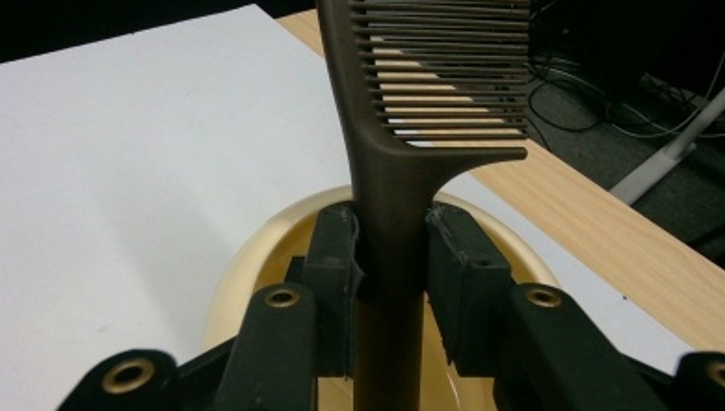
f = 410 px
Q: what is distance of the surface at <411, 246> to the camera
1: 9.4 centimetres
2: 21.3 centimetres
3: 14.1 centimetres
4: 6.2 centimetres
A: 1
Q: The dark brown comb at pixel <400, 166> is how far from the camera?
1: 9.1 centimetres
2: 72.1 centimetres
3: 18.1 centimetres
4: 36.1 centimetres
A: 1
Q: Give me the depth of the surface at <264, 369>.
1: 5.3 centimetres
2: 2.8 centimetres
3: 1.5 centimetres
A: 1
